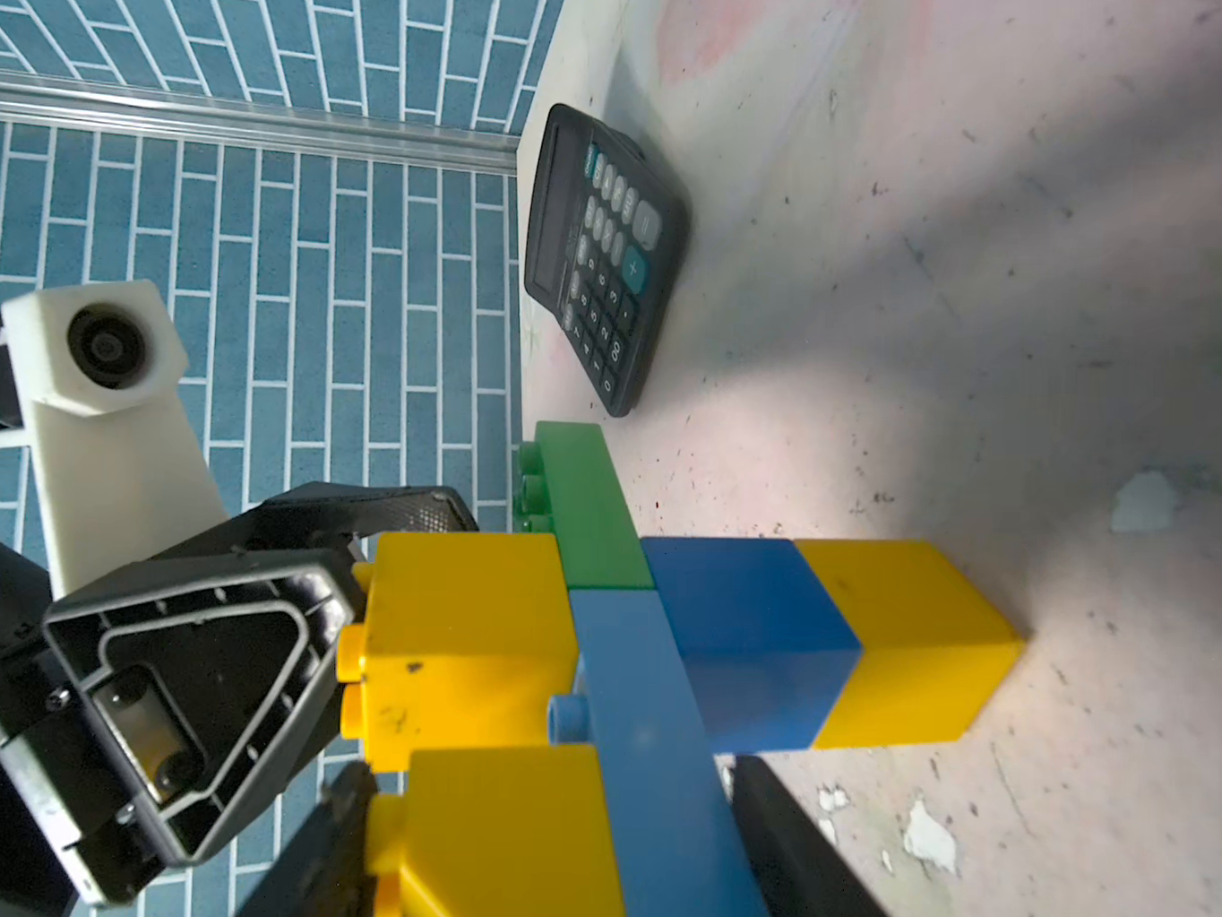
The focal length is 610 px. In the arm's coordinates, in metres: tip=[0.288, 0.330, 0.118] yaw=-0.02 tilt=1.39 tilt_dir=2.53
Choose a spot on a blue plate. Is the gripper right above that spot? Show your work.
Blue plate: at (659, 775)
Spot straight below the gripper: (1088, 738)
Offset right in the picture ≈ 0.014 m, ignoring height (the point only appears left of the landing spot because of the viewpoint)
Offset up in the picture ≈ 0.005 m, ignoring height (the point only appears below the landing spot because of the viewpoint)
Picture right, in the arm's axes = (cos(yaw), sin(yaw)) = (cos(-0.02), sin(-0.02)) = (1.000, -0.020)
Picture up, in the arm's axes = (-sin(yaw), cos(yaw)) = (0.020, 1.000)
Move = offset right * picture right + offset up * picture up = 0.014 * (1.000, -0.020) + 0.005 * (0.020, 1.000) = (0.014, 0.005) m
Target = tip + move = (0.288, 0.330) + (0.014, 0.005) = (0.302, 0.335) m
Distance to move = sqrt(0.014^2 + 0.005^2) = 0.015 m
Lined up (within 0.02 m)? 0.015 < 0.02, so yes
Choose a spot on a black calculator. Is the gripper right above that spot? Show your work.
Black calculator: at (606, 252)
Spot straight below the gripper: (1088, 738)
Offset right in the picture ≈ -0.206 m
Offset up in the picture ≈ 0.172 m
Picture right, in the arm's axes = (cos(yaw), sin(yaw)) = (cos(-0.02), sin(-0.02)) = (1.000, -0.020)
Picture up, in the arm's axes = (-sin(yaw), cos(yaw)) = (0.020, 1.000)
Move = offset right * picture right + offset up * picture up = -0.206 * (1.000, -0.020) + 0.172 * (0.020, 1.000) = (-0.203, 0.176) m
Target = tip + move = (0.288, 0.330) + (-0.203, 0.176) = (0.085, 0.506) m
Distance to move = sqrt((-0.203)^2 + 0.176^2) = 0.269 m
Lined up (within 0.02 m)? 0.269 >= 0.02, so no
